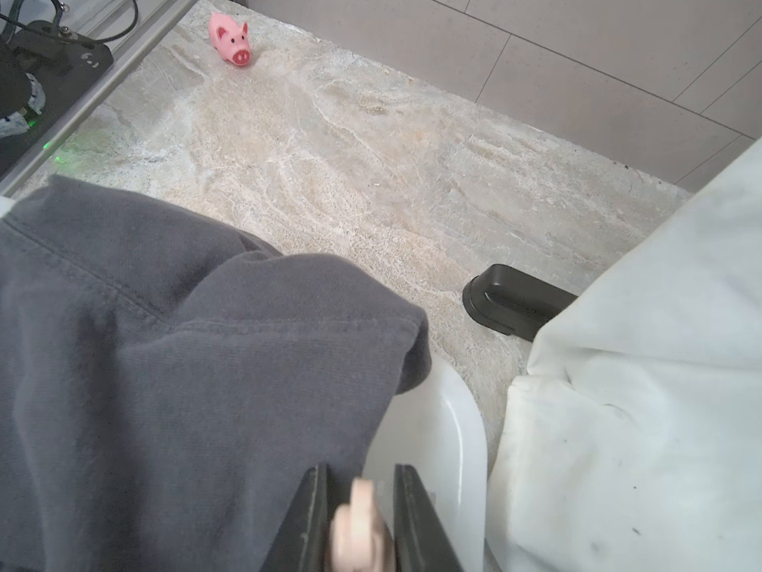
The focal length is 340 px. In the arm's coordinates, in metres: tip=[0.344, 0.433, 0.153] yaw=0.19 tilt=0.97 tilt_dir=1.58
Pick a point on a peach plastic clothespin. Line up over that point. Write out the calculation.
Peach plastic clothespin: at (361, 528)
Going straight down, the gripper lands at: (361, 482)
Offset right in the image ~ -0.006 m
Offset up in the image ~ -0.007 m
Image right, in the arm's axes = (cos(yaw), sin(yaw)) = (cos(0.19), sin(0.19)) = (0.982, 0.189)
Image up, in the arm's axes = (-sin(yaw), cos(yaw)) = (-0.189, 0.982)
Move = offset right * image right + offset up * image up = -0.006 * (0.982, 0.189) + (-0.007) * (-0.189, 0.982) = (-0.005, -0.008) m
New position = tip + move = (0.344, 0.433) + (-0.005, -0.008) = (0.339, 0.425) m
Length of the move = sqrt((-0.005)**2 + (-0.008)**2) = 0.009 m
Lined up before moving (within 0.02 m)? 0.009 < 0.02, so yes
